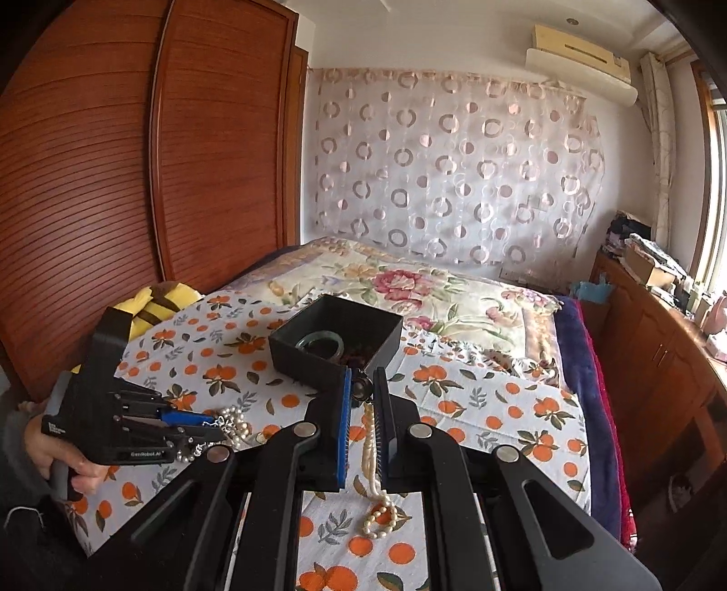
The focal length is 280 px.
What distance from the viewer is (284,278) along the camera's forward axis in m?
1.094

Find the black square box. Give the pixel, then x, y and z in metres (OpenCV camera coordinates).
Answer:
[291,350], at (-0.080, 0.050, 0.310)

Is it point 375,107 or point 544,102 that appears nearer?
point 544,102

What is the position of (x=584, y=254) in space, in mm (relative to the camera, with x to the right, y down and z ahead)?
(1656, -391, 1572)

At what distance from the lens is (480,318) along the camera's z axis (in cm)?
101.7

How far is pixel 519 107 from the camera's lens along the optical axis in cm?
134.4

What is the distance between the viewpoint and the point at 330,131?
196.4 cm

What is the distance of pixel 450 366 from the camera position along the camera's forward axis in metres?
0.369

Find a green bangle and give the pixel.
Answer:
[318,337]

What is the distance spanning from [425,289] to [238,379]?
981 mm

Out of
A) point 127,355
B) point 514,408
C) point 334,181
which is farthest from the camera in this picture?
point 334,181

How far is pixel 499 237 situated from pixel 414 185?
0.748 meters

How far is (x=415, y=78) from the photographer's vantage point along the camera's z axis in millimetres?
1533

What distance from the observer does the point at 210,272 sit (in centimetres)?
105.0

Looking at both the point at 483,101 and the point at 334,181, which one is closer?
the point at 483,101

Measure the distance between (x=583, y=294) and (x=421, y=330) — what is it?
124.3cm

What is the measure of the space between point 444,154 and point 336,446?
83.07 inches

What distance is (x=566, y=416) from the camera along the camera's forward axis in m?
0.278

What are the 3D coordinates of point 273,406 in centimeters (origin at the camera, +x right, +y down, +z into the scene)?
(-10.2, 11.5, 29.9)
